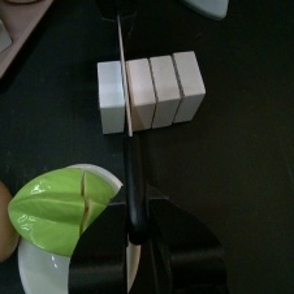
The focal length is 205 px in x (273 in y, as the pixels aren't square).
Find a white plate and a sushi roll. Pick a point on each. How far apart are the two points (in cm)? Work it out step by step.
White plate: pixel (41, 280), depth ~ 15.7 cm
Sushi roll: pixel (173, 91), depth ~ 16.6 cm
Difference across the image ~ 15.3 cm
Depth difference = 16.6 - 15.7 = 0.9 cm
Total distance = sqrt(difference across the image**2 + depth difference**2) = sqrt(15.3**2 + 0.9**2) = 15.3 cm
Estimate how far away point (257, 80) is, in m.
0.231
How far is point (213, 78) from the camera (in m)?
0.228
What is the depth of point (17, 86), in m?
0.210
